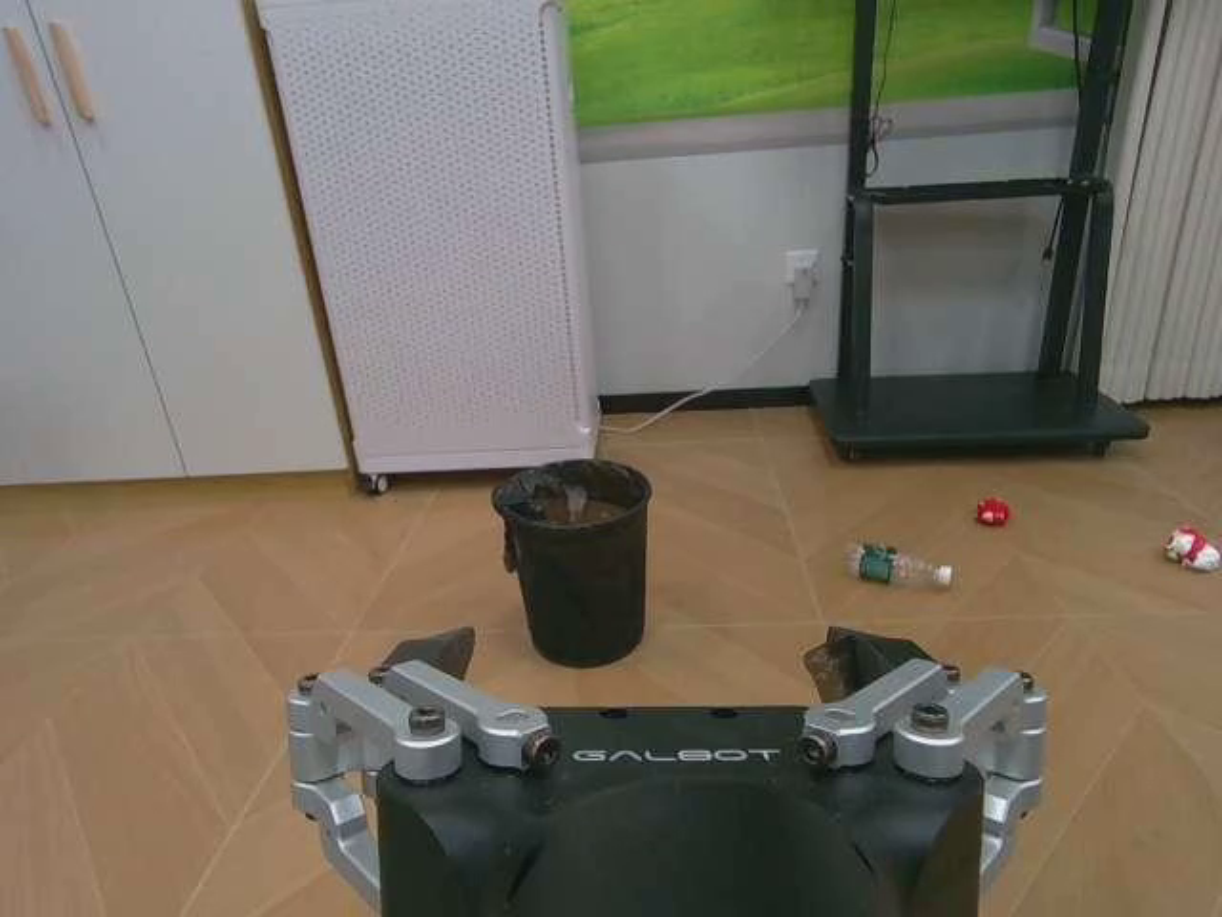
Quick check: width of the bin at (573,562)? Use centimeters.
Roughly 21.5 cm
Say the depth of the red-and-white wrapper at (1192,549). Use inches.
Roughly 50.9 in
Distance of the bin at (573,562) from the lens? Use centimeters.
Roughly 108.2 cm
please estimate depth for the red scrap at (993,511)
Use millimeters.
Roughly 1476 mm
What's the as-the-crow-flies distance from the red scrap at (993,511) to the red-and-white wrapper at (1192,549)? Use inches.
Roughly 12.5 in
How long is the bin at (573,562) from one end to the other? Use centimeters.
Roughly 32.8 cm
